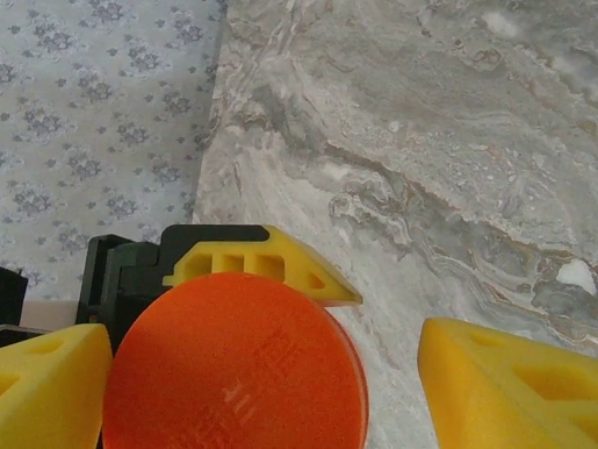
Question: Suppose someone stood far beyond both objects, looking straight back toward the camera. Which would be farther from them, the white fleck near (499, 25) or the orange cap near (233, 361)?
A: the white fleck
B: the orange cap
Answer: B: the orange cap

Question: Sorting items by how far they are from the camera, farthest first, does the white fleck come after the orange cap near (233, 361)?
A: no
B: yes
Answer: A: no

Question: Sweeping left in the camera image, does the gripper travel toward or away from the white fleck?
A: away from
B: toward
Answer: A: away from

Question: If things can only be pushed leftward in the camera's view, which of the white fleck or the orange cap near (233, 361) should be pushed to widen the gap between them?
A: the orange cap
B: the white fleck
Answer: A: the orange cap

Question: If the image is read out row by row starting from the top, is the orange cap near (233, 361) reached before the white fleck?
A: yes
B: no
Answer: B: no

